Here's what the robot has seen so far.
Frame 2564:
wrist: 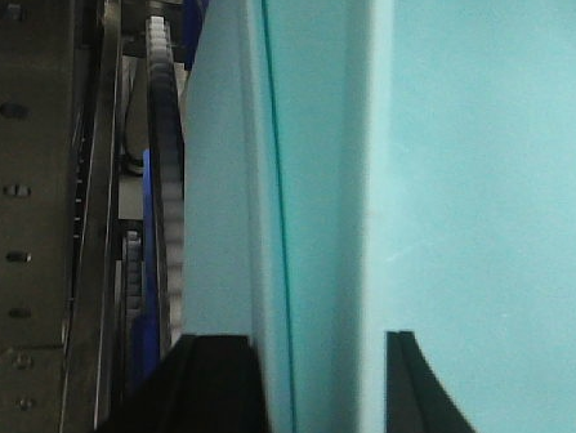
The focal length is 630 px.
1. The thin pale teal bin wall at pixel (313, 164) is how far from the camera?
Depth: 9.9cm.
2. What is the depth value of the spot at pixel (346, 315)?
It's roughly 8.5cm from the lens.
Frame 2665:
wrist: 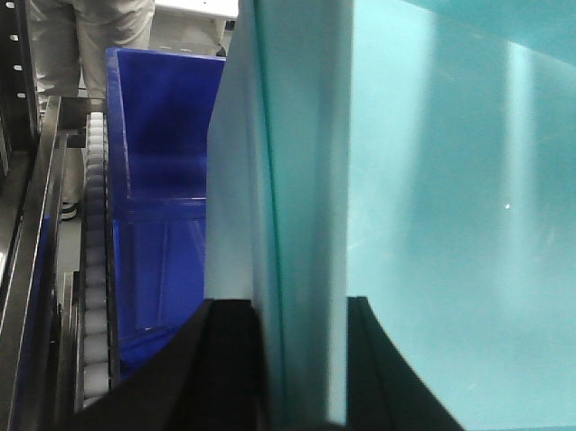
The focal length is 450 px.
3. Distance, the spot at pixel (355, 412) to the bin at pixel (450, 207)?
My estimate is 17.6cm.
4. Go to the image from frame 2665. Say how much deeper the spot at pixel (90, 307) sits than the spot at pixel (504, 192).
25.4cm.
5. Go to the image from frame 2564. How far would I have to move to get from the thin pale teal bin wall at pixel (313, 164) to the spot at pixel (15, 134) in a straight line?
Best guess: 21.2cm.
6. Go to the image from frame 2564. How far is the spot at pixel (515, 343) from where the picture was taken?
Approximately 20.9cm.
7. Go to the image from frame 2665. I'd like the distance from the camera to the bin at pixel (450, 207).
Estimated at 23.0cm.
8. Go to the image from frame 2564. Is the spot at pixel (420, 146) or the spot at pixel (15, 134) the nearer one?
The spot at pixel (420, 146) is nearer.
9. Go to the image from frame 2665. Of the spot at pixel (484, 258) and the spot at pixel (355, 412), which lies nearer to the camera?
The spot at pixel (355, 412) is closer.
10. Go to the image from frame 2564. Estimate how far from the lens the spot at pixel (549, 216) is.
22.1cm or so.
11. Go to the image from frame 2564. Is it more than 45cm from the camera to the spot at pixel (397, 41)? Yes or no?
No
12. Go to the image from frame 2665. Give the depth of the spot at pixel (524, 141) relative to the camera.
It's 25.0cm away.
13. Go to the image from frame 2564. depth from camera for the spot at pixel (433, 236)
Looks like 19.8cm.
